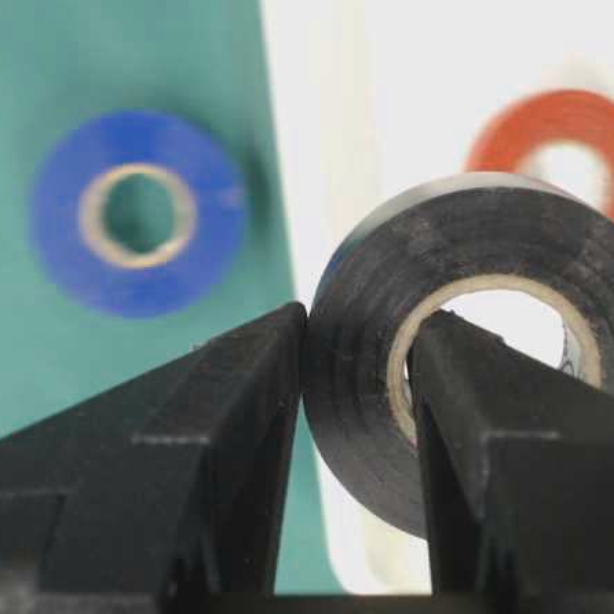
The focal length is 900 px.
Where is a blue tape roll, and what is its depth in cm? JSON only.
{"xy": [121, 145], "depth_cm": 30.4}
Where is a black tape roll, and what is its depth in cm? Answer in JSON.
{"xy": [472, 231], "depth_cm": 13.9}
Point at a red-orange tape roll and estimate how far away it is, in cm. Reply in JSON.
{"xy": [583, 117], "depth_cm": 32.1}
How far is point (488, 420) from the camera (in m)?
0.094
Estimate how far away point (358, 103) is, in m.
0.327
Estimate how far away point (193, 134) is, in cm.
30.6
